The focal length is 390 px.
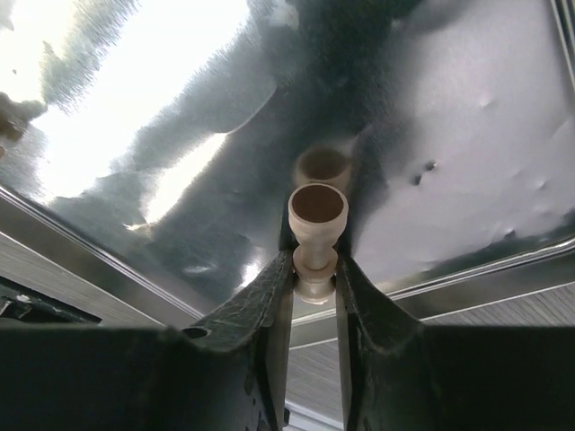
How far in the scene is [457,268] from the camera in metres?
0.14

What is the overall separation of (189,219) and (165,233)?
0.01 meters

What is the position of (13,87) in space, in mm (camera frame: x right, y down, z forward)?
(-77, -36, 115)

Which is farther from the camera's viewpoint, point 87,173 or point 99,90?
point 87,173

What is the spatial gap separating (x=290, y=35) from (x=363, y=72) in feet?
0.06

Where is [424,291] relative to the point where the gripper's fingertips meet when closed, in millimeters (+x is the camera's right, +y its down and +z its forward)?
(45, 13, 4)

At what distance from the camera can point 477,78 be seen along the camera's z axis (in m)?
0.09

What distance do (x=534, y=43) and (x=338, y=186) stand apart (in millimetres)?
63

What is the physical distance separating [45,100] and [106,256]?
0.248 ft

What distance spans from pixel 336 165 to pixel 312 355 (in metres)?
0.14

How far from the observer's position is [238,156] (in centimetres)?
12.1

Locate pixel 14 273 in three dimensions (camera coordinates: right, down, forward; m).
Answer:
(-0.131, 0.028, 0.198)

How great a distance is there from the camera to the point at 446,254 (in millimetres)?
139

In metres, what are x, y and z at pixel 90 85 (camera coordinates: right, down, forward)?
(-0.054, -0.036, 0.111)

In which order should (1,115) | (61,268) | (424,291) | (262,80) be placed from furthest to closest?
1. (61,268)
2. (424,291)
3. (1,115)
4. (262,80)

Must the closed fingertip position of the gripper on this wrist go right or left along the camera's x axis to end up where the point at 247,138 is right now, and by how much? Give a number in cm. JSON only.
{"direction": "left", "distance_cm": 2.2}

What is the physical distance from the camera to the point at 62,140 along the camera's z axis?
0.13 m

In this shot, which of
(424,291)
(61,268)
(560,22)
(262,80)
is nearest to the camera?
(560,22)

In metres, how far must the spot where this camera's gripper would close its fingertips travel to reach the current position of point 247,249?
0.03

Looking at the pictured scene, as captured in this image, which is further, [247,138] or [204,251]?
[204,251]

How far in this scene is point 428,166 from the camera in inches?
4.39

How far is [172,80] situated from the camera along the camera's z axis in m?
0.10

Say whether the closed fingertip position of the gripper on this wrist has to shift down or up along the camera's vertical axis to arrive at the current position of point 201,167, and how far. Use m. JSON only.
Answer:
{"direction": "up", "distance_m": 0.033}

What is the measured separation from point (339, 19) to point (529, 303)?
140 mm

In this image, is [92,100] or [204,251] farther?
[204,251]

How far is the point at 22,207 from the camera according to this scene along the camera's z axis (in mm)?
156

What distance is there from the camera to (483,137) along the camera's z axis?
102mm
